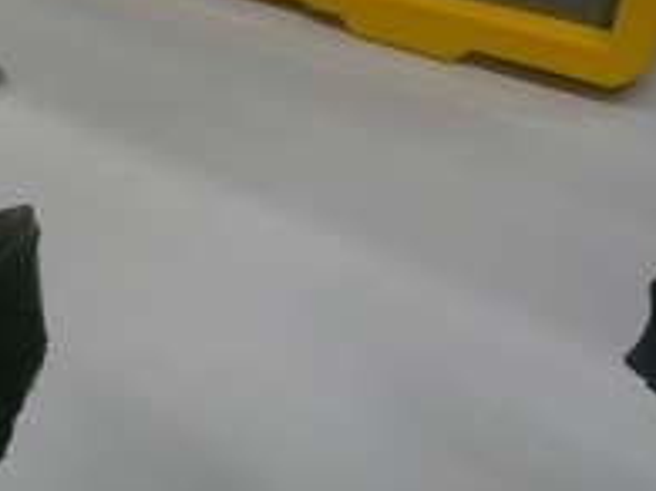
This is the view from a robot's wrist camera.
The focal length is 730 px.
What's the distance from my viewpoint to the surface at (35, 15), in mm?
355 millimetres
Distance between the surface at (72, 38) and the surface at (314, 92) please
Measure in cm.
12.6 centimetres
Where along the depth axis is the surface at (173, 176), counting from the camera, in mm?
259 millimetres
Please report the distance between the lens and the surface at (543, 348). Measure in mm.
206 millimetres
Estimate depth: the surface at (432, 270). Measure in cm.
22.7 centimetres
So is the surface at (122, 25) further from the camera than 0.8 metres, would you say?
no
